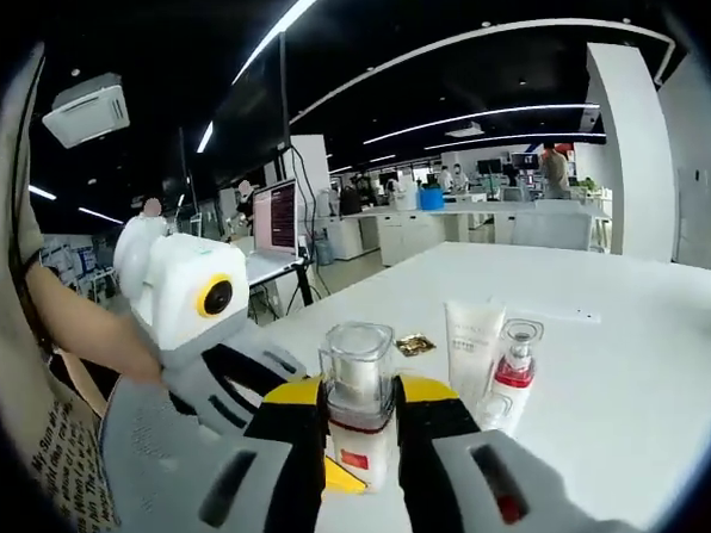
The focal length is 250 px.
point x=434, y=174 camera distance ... 16.2 ft
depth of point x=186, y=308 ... 0.3 ft
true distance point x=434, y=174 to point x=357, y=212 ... 7.6 ft
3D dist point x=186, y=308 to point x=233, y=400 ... 0.2 ft
